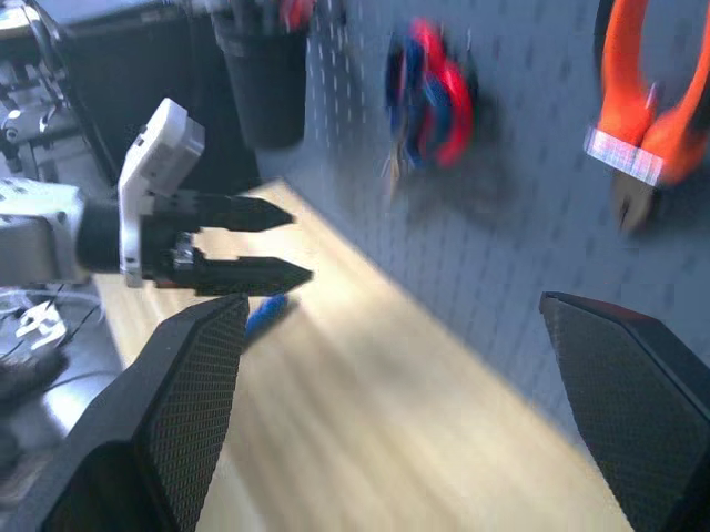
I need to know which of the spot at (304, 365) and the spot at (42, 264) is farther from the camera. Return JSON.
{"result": "spot at (304, 365)"}
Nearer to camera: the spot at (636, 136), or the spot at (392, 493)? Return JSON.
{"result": "spot at (636, 136)"}
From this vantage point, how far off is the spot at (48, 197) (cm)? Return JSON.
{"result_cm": 28.2}
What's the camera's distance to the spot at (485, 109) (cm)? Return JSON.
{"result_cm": 28.6}
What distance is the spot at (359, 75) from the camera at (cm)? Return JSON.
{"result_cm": 39.2}
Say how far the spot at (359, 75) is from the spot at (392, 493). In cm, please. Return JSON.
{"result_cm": 35.1}
